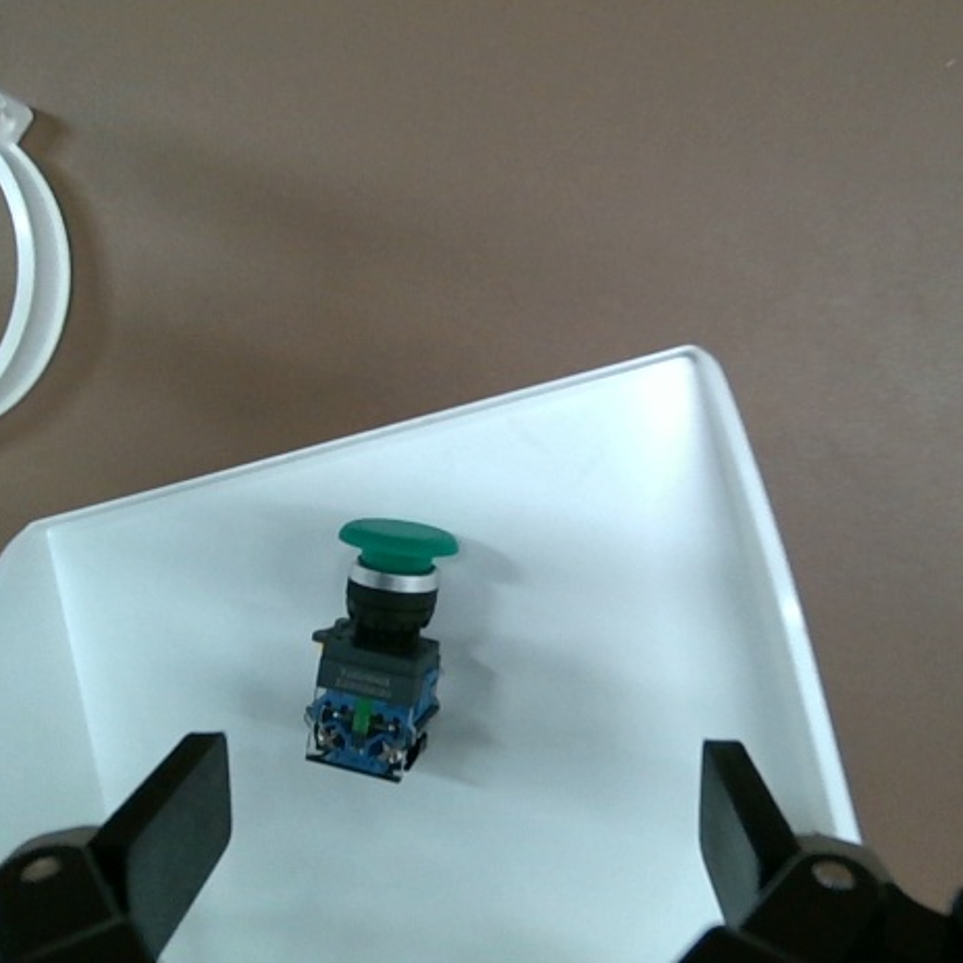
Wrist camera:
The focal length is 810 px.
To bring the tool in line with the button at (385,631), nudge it left.
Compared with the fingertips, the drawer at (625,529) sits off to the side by 4.6 cm right.
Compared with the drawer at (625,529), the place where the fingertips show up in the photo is lower.
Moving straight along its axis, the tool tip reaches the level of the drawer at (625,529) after 11.5 cm.
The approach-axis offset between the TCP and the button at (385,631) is 10.1 cm.
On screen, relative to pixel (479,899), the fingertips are higher.
